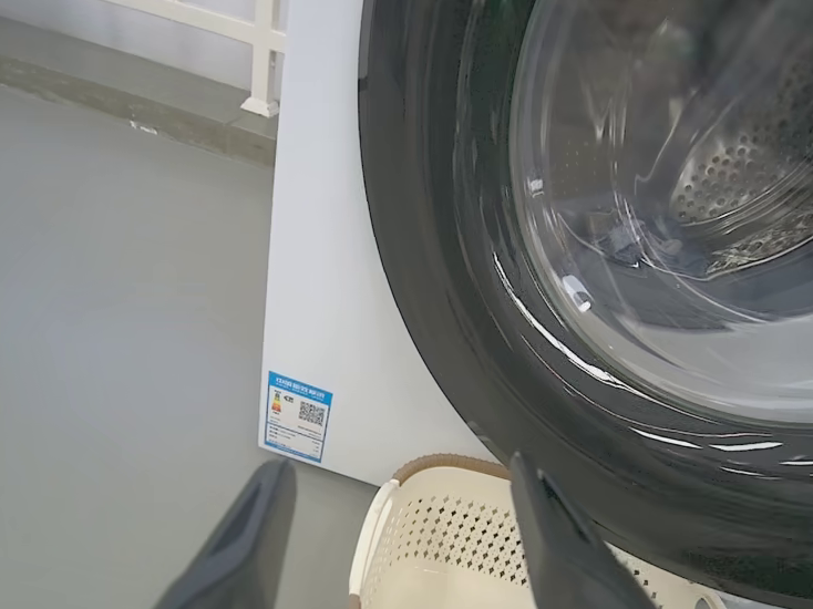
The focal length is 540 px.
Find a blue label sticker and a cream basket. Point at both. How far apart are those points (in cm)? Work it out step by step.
Blue label sticker: at (299, 402), depth ≈ 52.7 cm
Cream basket: at (436, 566), depth ≈ 54.7 cm
Offset across the image ≈ 21.4 cm
Depth offset = 54.7 - 52.7 = 2.0 cm
Straight-line distance = √(offset across the image² + depth offset²) = √(21.4² + 2.0²) = 21.5 cm
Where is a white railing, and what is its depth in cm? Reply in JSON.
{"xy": [259, 34], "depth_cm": 94.5}
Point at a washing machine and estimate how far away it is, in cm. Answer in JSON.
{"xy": [702, 228], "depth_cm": 38.2}
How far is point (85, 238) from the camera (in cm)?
80.7
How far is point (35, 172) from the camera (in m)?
0.912
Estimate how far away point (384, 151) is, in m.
0.333
